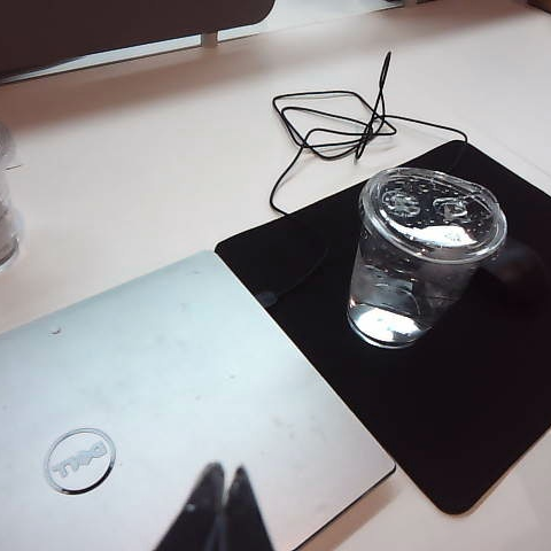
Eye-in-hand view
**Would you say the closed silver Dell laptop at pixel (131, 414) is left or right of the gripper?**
Left

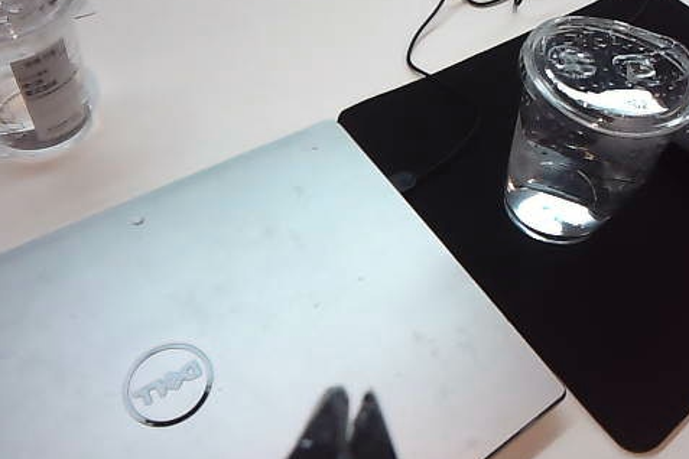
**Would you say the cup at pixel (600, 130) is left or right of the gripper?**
Right

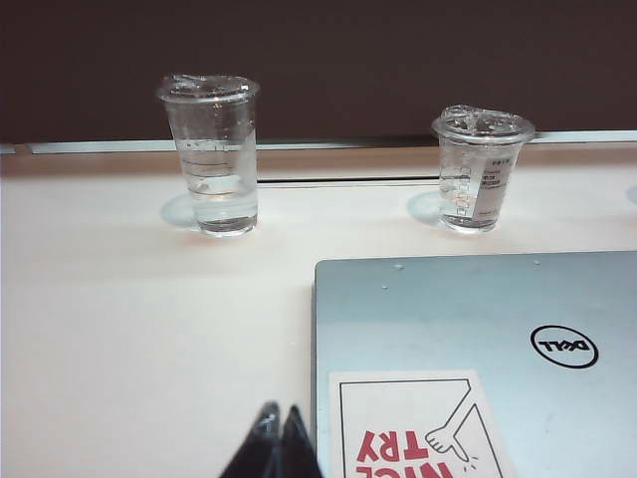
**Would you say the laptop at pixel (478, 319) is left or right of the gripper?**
Right

